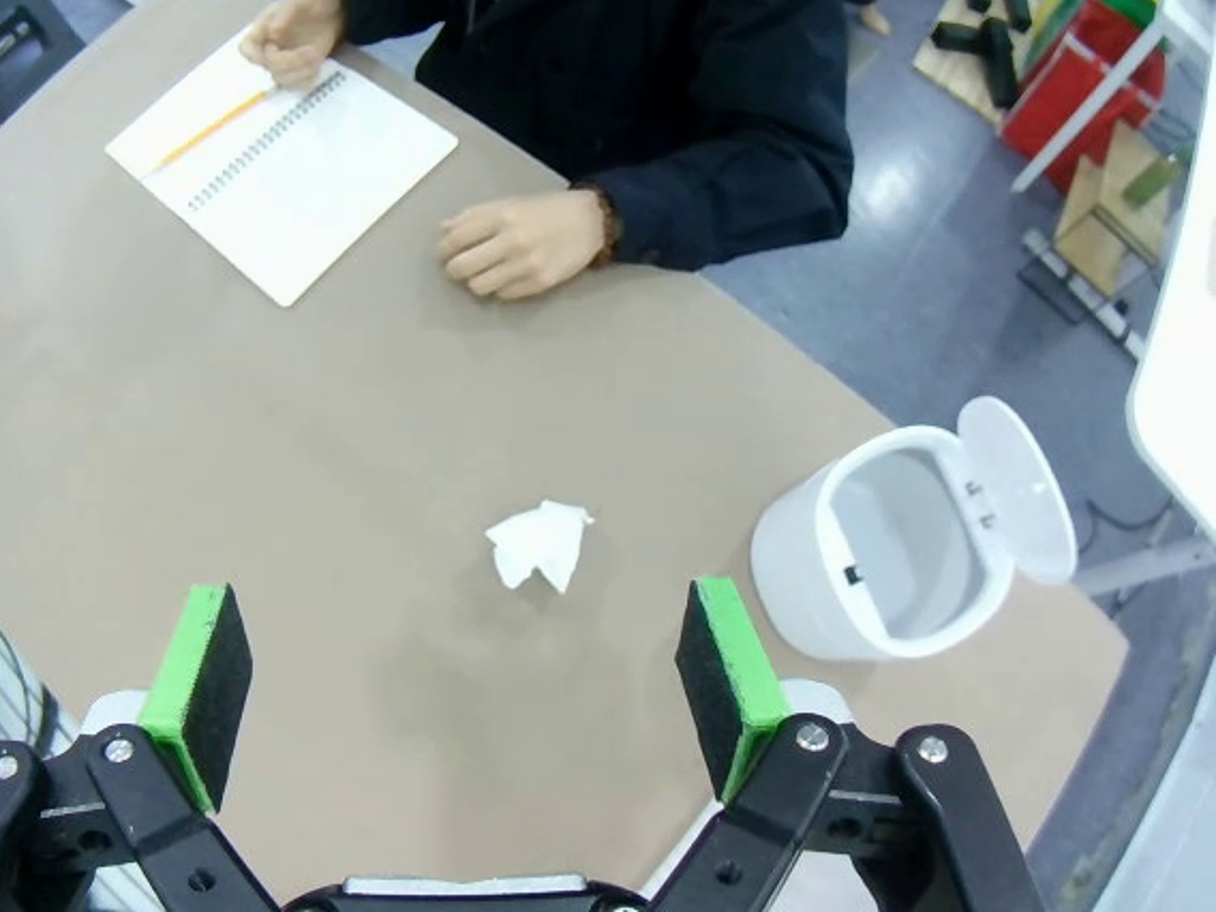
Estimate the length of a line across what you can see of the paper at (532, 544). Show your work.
Actual size: about 6.9 cm
Edges: (486, 539), (582, 550)
Size in pixels = sqrt((582 - 486)^2 + (550 - 539)^2) = 97 px
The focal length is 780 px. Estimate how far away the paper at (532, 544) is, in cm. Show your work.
Distance from the camera = focal length * actual size / size in pixels = 780 * 6.9 / 97 = 55.5 cm
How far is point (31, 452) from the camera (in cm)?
56.0
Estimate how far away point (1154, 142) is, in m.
1.422
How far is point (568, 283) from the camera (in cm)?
61.3
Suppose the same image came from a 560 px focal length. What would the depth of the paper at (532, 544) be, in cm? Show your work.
Distance from the camera = focal length * actual size / size in pixels = 560 * 6.9 / 97 = 39.8 cm
